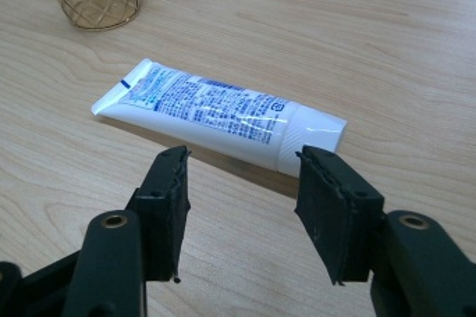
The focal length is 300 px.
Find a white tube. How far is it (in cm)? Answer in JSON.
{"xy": [254, 125], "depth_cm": 15.7}
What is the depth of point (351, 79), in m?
0.221
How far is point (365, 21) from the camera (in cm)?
26.3
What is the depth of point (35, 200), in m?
0.173
